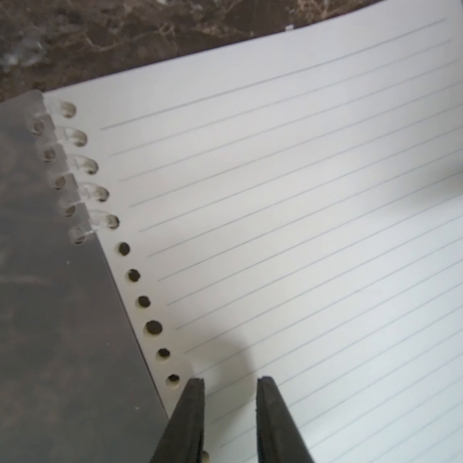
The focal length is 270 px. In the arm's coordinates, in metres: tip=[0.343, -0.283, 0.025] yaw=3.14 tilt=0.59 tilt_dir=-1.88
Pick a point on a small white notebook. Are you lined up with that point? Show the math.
Small white notebook: at (324, 236)
Where the gripper would land: (224, 380)
Error right in the image ≈ 0.041 m
Error up in the image ≈ 0.052 m
Image right, in the arm's axes = (cos(yaw), sin(yaw)) = (cos(3.14), sin(3.14)) = (-1.000, 0.002)
Image up, in the arm's axes = (-sin(yaw), cos(yaw)) = (-0.002, -1.000)
Move = error right × image right + error up × image up = 0.041 × (-1.000, 0.002) + 0.052 × (-0.002, -1.000) = (-0.041, -0.052) m
Target = tip + move = (0.343, -0.283) + (-0.041, -0.052) = (0.302, -0.335) m
Distance to move = √((-0.041)² + (-0.052)²) = 0.066 m
Lined up (within 0.02 m)? 0.066 ≥ 0.02, so no
